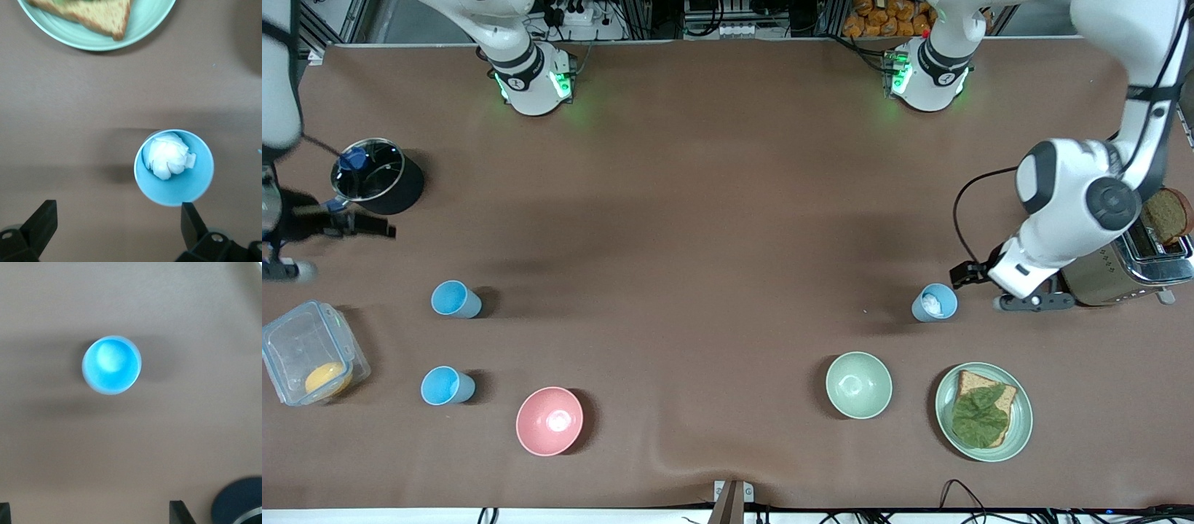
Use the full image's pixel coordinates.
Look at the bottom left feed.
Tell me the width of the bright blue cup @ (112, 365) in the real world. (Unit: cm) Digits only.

8.8

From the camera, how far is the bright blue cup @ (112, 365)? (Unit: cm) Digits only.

41.2

